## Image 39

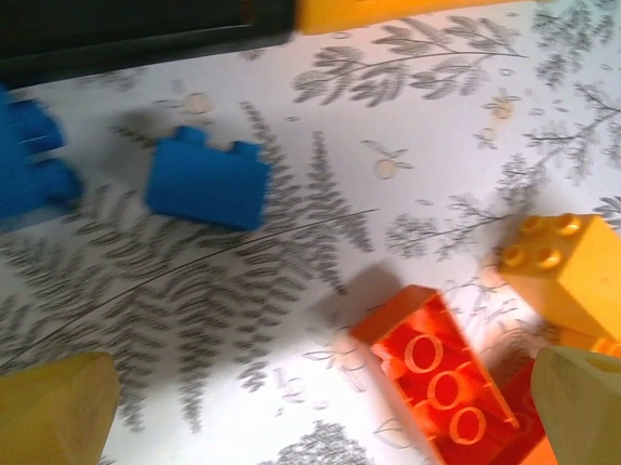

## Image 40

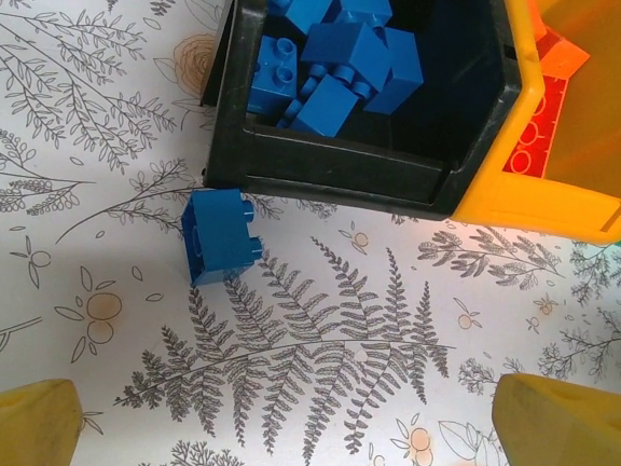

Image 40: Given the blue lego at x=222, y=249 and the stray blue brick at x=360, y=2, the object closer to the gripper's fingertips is the blue lego.
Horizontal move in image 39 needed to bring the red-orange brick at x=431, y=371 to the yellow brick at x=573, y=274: right.
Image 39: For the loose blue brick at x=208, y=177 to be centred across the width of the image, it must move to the right.
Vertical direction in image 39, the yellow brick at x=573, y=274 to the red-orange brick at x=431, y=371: down.
